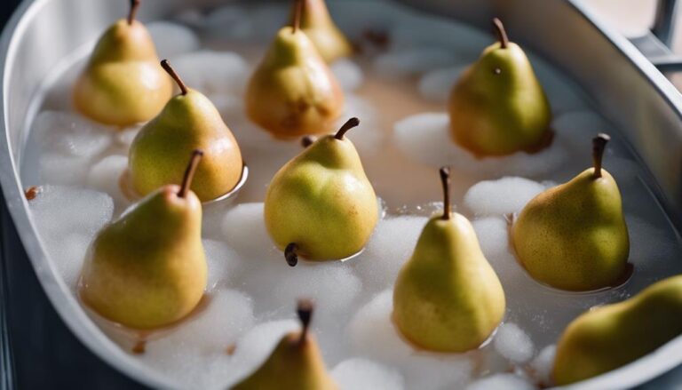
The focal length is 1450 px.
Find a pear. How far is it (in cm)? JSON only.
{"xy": [448, 287], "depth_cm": 78.2}
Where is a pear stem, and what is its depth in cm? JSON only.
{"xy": [446, 191], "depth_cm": 77.2}
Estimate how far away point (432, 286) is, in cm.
78.3
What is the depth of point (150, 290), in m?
0.795
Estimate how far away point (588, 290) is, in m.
0.845
